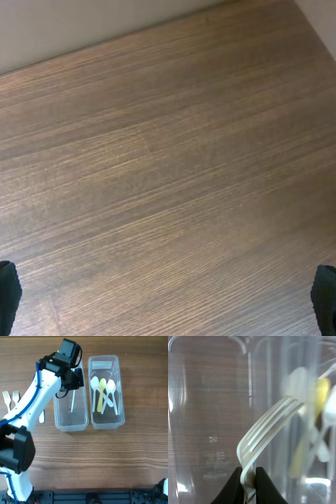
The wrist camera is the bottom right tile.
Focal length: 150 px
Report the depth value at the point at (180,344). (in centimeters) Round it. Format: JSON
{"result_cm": 19}
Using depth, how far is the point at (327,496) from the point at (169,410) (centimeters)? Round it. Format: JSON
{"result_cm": 30}
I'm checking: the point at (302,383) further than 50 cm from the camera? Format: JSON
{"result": false}
